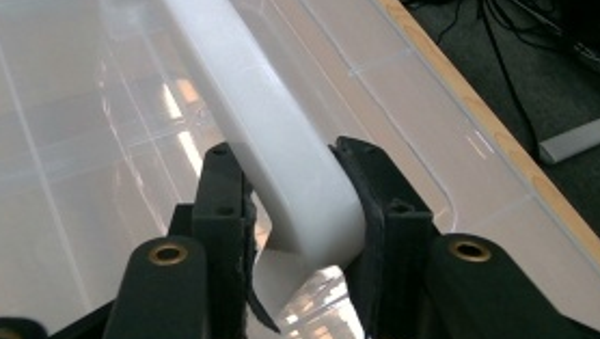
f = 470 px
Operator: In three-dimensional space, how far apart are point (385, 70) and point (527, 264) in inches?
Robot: Approximately 7.5in
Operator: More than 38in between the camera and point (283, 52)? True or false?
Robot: False
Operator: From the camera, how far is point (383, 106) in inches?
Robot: Approximately 15.7in
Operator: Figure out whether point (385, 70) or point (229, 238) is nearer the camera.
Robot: Point (229, 238)
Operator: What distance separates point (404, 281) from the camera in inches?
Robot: Approximately 3.1in
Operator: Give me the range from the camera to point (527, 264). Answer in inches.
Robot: Approximately 14.4in
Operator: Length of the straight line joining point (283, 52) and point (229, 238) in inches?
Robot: Approximately 13.6in
